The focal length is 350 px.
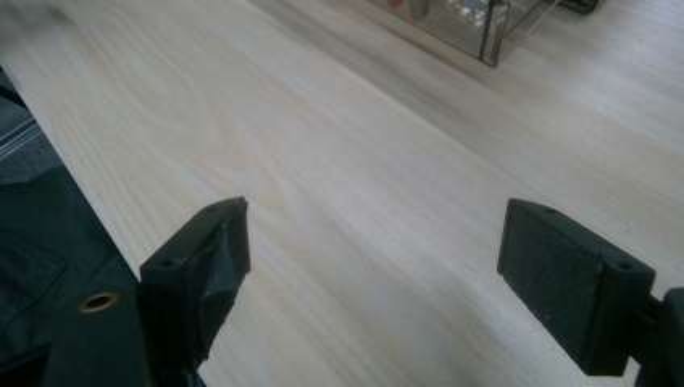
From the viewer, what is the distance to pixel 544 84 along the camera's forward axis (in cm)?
16.6

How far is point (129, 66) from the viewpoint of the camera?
20.8cm

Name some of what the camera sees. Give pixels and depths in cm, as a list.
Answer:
- box [475,24]: 12.9 cm

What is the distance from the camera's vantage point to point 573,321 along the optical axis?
7.1 cm

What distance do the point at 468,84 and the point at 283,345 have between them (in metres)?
0.144

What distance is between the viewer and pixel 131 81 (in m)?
0.202

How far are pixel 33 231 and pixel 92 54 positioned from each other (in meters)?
0.130

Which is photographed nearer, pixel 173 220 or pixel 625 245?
pixel 625 245

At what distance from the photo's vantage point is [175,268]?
0.206 feet

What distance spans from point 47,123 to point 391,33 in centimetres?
19.8

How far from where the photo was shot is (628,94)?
15.8cm

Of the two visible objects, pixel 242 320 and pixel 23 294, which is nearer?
pixel 242 320

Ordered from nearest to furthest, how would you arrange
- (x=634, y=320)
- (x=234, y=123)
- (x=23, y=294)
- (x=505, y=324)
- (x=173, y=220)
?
(x=634, y=320)
(x=505, y=324)
(x=173, y=220)
(x=234, y=123)
(x=23, y=294)

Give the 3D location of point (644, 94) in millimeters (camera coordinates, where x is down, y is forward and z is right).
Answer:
(-45, 157, 137)

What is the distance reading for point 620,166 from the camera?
0.466ft

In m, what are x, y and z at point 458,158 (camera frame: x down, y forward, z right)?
(-0.015, 0.152, 0.051)

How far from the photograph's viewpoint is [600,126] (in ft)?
0.497

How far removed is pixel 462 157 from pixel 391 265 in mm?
58
